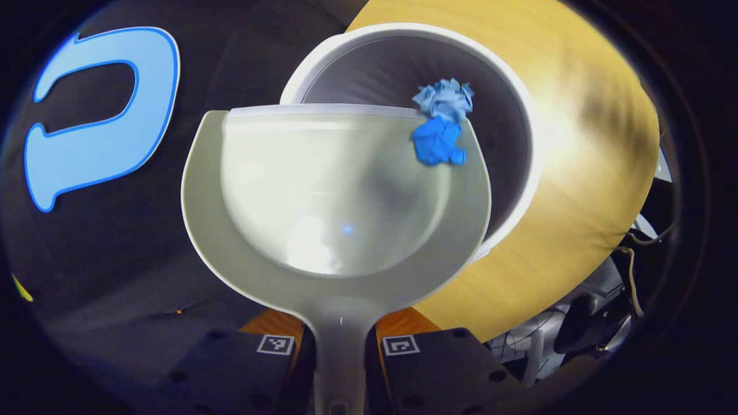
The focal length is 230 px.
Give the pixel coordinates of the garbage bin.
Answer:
[509,109]

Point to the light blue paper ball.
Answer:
[445, 97]

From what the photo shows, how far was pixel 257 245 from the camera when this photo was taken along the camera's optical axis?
0.405 feet

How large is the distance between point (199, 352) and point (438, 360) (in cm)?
8.4

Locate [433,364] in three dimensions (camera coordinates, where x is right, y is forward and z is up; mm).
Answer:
(24, 57, -59)

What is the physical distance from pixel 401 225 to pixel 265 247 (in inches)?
3.30

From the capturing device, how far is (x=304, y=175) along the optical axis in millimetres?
130

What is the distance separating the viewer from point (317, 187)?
0.13 metres

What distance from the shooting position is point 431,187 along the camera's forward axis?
0.14 metres

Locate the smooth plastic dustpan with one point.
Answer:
[331,194]

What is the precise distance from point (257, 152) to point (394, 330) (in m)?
0.14

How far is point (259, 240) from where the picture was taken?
12.4 cm

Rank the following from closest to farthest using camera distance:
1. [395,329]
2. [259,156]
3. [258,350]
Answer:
[258,350], [395,329], [259,156]

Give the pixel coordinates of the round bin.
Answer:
[526, 159]

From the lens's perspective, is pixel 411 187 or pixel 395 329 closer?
pixel 395 329

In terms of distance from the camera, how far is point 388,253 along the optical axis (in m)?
0.13

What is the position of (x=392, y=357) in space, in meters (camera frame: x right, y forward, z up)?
(0.010, 0.063, -0.059)

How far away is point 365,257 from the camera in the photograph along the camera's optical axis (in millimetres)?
131

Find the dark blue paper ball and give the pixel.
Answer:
(438,146)

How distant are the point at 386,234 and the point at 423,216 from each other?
0.03 meters

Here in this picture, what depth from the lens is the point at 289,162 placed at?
0.421ft

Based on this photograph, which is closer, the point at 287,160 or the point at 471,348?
the point at 471,348
